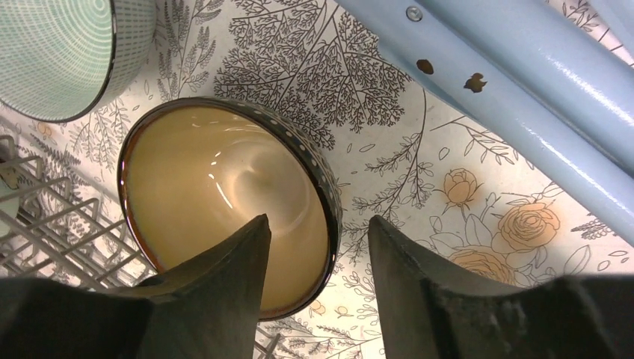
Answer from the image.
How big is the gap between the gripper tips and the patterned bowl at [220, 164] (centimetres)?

7.4 cm

